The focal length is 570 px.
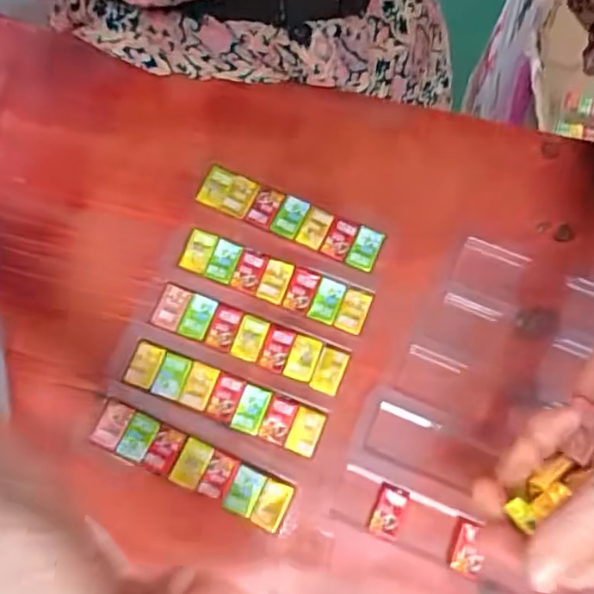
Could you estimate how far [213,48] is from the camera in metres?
0.360

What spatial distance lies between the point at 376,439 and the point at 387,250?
11.4 centimetres

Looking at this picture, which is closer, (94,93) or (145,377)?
(145,377)

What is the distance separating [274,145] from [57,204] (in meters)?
0.147

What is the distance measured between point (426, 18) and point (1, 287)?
1.144ft

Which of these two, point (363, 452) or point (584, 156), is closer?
point (363, 452)

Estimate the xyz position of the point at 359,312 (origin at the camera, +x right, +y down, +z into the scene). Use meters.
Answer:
(0.037, 0.010, 0.342)

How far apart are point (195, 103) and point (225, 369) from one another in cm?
18.4

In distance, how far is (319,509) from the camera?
1.043ft

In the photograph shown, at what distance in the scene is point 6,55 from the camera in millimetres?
398

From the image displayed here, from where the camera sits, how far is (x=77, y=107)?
0.392 meters

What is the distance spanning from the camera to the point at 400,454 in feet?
1.076

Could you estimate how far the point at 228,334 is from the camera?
1.120 ft

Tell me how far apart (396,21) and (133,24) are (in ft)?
0.577

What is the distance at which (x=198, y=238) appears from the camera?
35.4 cm

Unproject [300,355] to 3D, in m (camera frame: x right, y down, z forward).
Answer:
(0.002, 0.035, 0.338)

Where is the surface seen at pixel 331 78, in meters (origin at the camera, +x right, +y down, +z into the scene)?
(0.022, -0.141, 0.369)

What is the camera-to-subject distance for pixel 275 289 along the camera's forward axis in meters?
0.347

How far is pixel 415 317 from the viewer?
0.342 meters

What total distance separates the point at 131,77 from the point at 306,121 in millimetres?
127

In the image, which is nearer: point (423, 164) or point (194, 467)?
point (194, 467)
